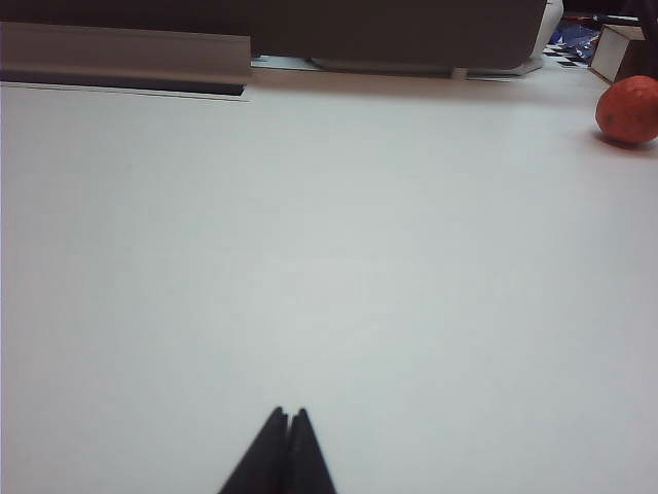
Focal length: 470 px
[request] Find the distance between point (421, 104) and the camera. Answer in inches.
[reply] About 24.7 in from the camera.
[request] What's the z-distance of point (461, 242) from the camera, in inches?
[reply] Point (461, 242) sits about 14.5 in away.
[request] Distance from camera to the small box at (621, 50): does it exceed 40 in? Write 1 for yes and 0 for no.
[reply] 0
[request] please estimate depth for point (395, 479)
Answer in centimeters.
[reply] The camera is 21.3 cm from point (395, 479).
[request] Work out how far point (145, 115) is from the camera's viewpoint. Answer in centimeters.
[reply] Depth: 54.3 cm.
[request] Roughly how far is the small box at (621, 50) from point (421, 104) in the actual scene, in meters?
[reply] 0.385 m
